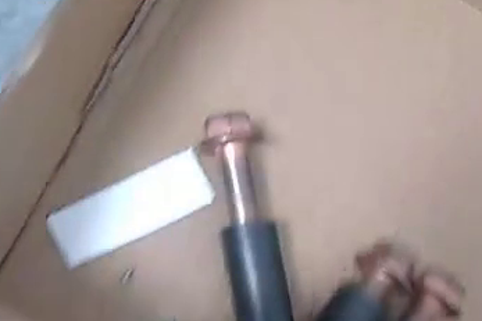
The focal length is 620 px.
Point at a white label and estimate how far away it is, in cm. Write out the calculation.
Location: (134, 207)
Edge pixels: (57, 244), (204, 174)
Span in the image = sqrt((204 - 57)**2 + (244 - 174)**2) = 163 px
Actual span ~ 5.1 cm
Depth = focal length * actual span / span in the image = 620 * 5.1 / 163 = 19.4 cm
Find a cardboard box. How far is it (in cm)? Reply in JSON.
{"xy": [446, 110], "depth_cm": 22.8}
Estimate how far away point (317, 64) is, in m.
0.22
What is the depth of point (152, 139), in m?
0.20
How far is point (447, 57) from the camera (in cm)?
23.0
